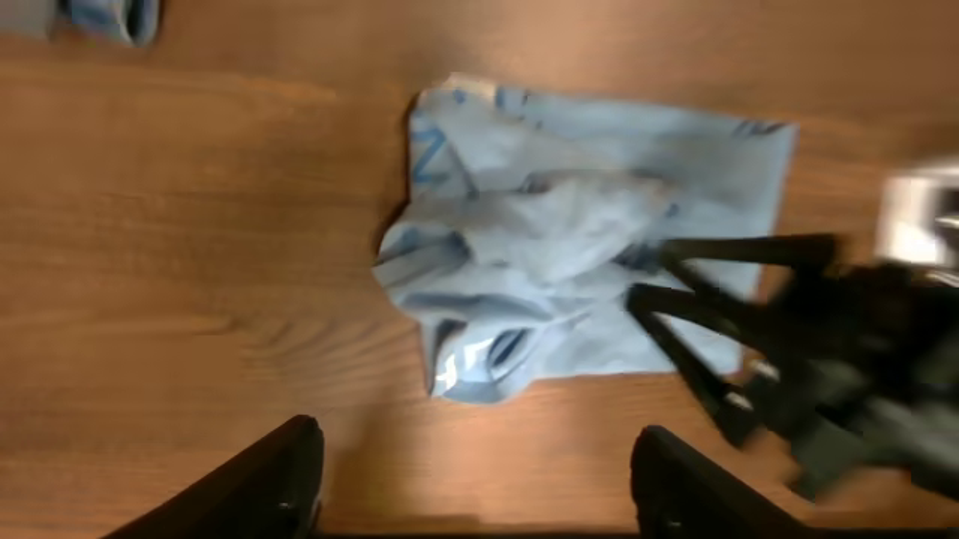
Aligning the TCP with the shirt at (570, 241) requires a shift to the right.
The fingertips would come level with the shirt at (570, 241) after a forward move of 0.171 metres.
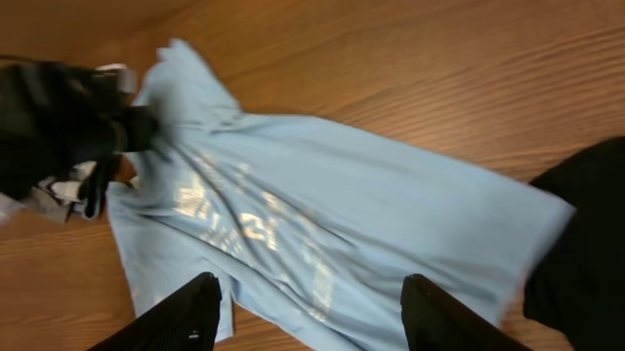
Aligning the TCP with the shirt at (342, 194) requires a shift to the right.
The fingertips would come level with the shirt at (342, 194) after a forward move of 0.324 metres.
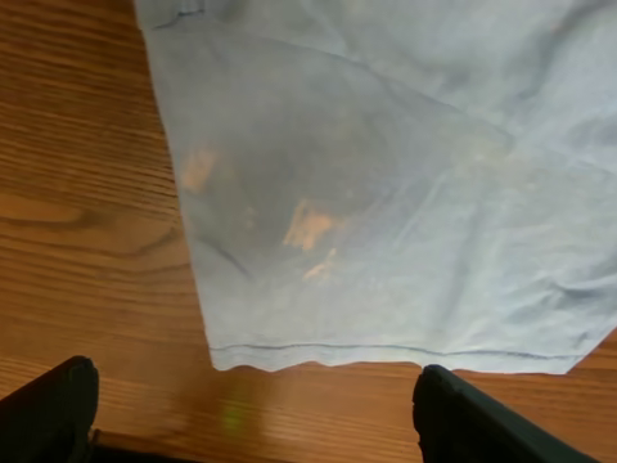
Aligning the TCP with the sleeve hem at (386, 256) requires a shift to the right.
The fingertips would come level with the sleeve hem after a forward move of 0.094 metres.
